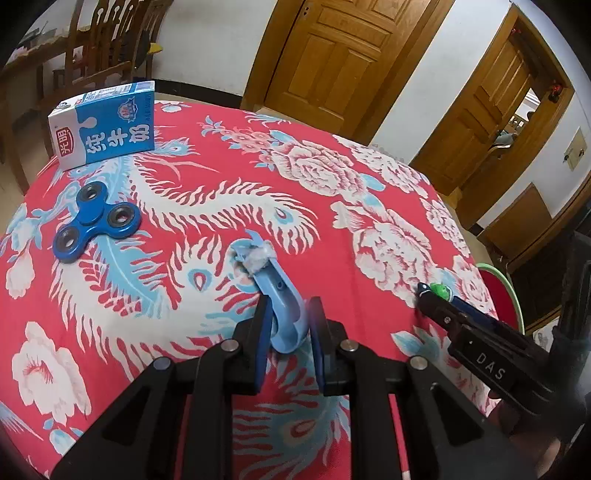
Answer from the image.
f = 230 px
From the viewpoint of this photo, the spot at pixel [289, 236] is 170mm away.
In camera coordinates, the spot at pixel [107, 311] has a depth of 93mm.
The distance between the lens and the spot at pixel [273, 101] is 1614mm.
The spot at pixel [161, 110] and the spot at pixel [355, 216] are 278mm apart.
The camera sees the spot at pixel [161, 110] at a depth of 225mm.
Looking at the spot at pixel [296, 391] and the spot at pixel [355, 216], the camera sits closer to the spot at pixel [296, 391].
